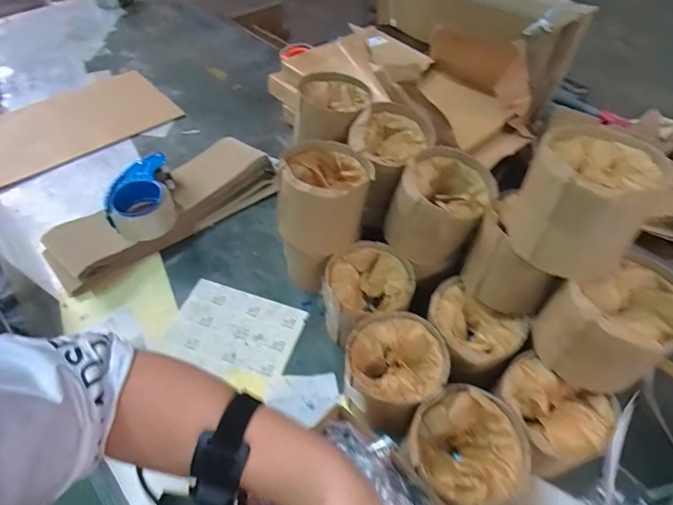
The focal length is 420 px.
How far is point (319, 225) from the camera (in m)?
0.56
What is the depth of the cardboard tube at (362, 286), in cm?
61.5
